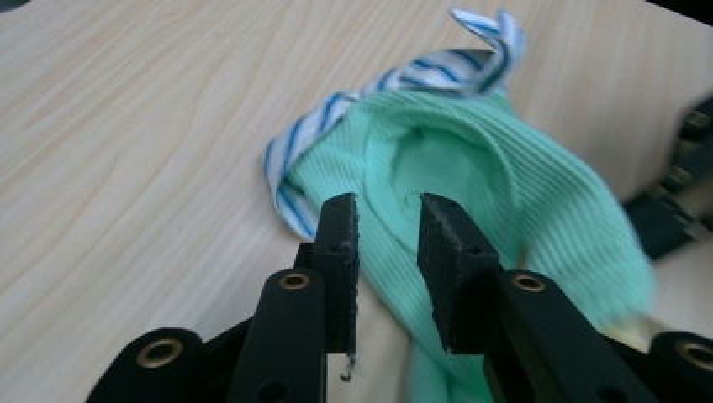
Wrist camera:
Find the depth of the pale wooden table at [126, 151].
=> 17.3 centimeters
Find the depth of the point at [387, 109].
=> 15.0 centimeters
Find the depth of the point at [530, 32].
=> 24.3 centimeters
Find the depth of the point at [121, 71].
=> 19.5 centimeters
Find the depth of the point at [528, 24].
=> 24.7 centimeters
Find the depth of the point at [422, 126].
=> 15.7 centimeters
